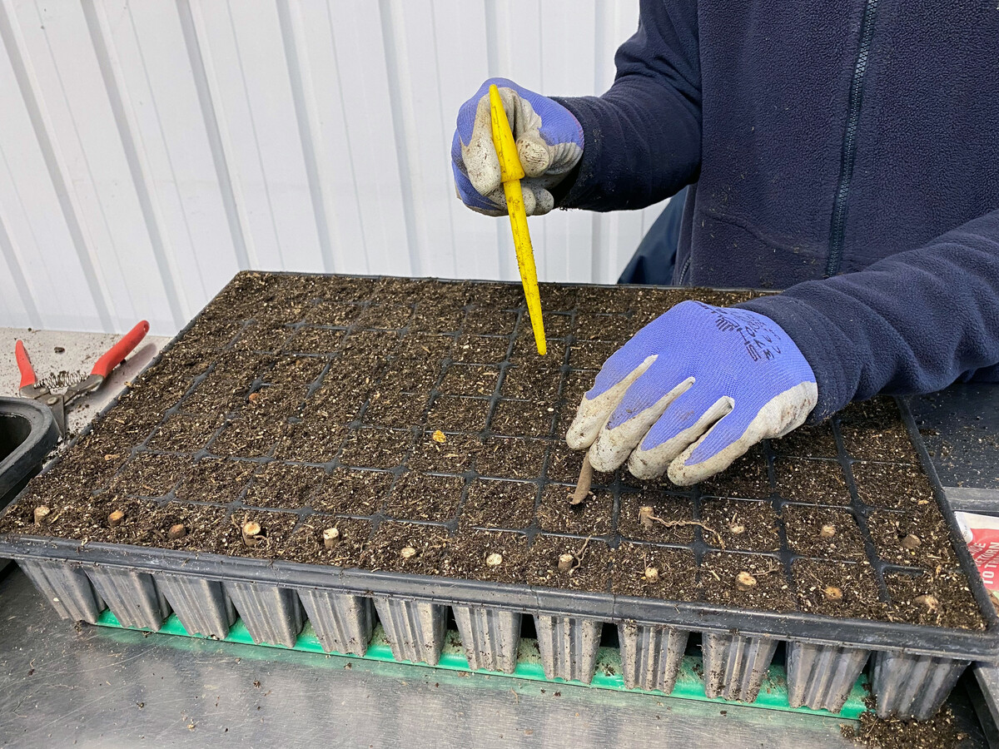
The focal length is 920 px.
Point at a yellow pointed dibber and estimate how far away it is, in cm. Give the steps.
Pixel: (518, 213)
Endpoints: (494, 85), (544, 354)
Span in the image = √((544 − 494)² + (354 − 85)²) = 274 px
Physical span ≈ 20.0 cm
Depth = focal length × physical span / span in the image = 920 × 20.0 / 274 = 67.2 cm
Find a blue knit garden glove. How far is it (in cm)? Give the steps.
Pixel: (693, 394)
Endpoints: (565, 439), (801, 355)
Span in the image = √((801 − 565)² + (439 − 355)²) = 251 px
Physical span ≈ 15.2 cm
Depth = focal length × physical span / span in the image = 920 × 15.2 / 251 = 55.7 cm
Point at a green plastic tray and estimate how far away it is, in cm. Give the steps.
Pixel: (534, 664)
Endpoints: (96, 622), (864, 706)
Span in the image = √((864 − 96)² + (706 − 622)²) = 773 px
Physical span ≈ 48.7 cm
Depth = focal length × physical span / span in the image = 920 × 48.7 / 773 = 58.0 cm
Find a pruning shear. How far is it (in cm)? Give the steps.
Pixel: (80, 386)
Endpoints: (22, 396), (148, 331)
Span in the image = √((148 − 22)² + (396 − 331)²) = 142 px
Physical span ≈ 13.7 cm
Depth = focal length × physical span / span in the image = 920 × 13.7 / 142 = 88.8 cm
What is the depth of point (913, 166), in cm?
72.1
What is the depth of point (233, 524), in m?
0.59
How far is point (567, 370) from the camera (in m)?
0.71
